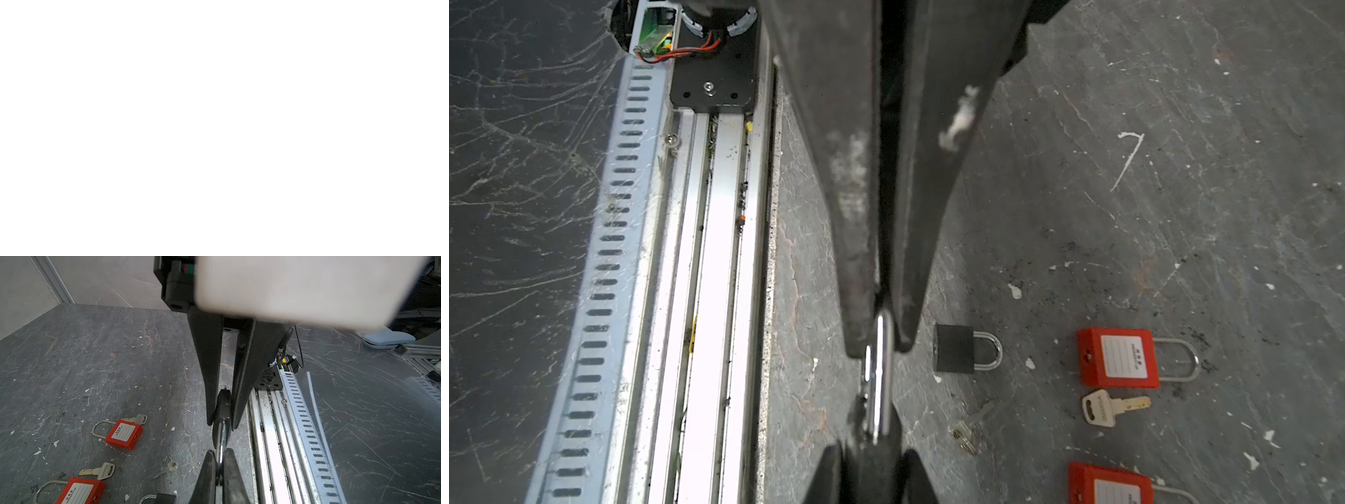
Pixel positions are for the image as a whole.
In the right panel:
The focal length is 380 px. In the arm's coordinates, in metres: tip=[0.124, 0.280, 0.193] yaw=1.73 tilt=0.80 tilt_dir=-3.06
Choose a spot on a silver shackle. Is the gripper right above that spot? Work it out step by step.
Silver shackle: at (880, 379)
Going straight down, the gripper lands at: (865, 465)
Error right in the picture: about 0.001 m
Error up in the picture: about 0.018 m
Picture right, in the arm's axes = (cos(yaw), sin(yaw)) = (cos(1.73), sin(1.73)) = (-0.159, 0.987)
Picture up, in the arm's axes = (-sin(yaw), cos(yaw)) = (-0.987, -0.159)
Move = error right * picture right + error up * picture up = 0.001 * (-0.159, 0.987) + 0.018 * (-0.987, -0.159) = (-0.018, -0.002) m
Goal = tip + move = (0.124, 0.280) + (-0.018, -0.002) = (0.106, 0.278) m
Distance to move = sqrt((-0.018)^2 + (-0.002)^2) = 0.018 m
Lined up (within 0.02 m)? 0.018 < 0.02, so yes
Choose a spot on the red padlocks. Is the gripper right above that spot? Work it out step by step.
Red padlocks: at (1117, 357)
Going straight down, the gripper lands at: (865, 465)
Error right in the picture: about 0.192 m
Error up in the picture: about 0.034 m
Picture right, in the arm's axes = (cos(yaw), sin(yaw)) = (cos(1.73), sin(1.73)) = (-0.159, 0.987)
Picture up, in the arm's axes = (-sin(yaw), cos(yaw)) = (-0.987, -0.159)
Move = error right * picture right + error up * picture up = 0.192 * (-0.159, 0.987) + 0.034 * (-0.987, -0.159) = (-0.064, 0.184) m
Goal = tip + move = (0.124, 0.280) + (-0.064, 0.184) = (0.060, 0.464) m
Distance to move = sqrt((-0.064)^2 + 0.184^2) = 0.195 m
Lined up (within 0.02 m)? 0.195 >= 0.02, so no
